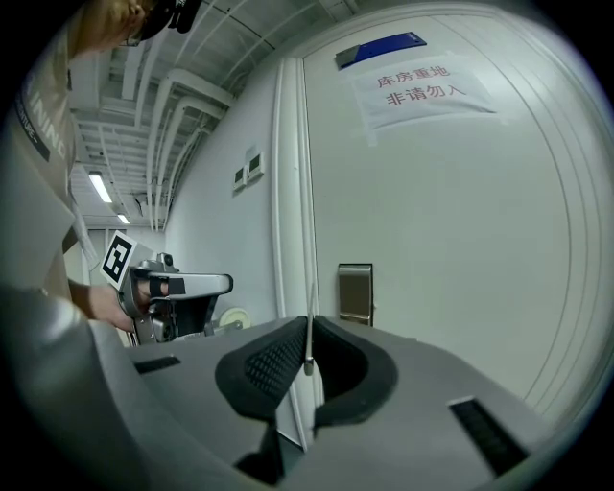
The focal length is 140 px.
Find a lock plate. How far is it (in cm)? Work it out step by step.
Pixel: (355, 292)
Edge pixels: (339, 295), (373, 294)
Apparent span = √((373 - 339)² + (295 - 294)²) = 34 px
Physical span ≈ 6.8 cm
Depth = focal length · physical span / apparent span = 140 · 6.8 / 34 = 28.0 cm
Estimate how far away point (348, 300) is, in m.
0.278
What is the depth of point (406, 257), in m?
0.225
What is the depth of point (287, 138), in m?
0.359
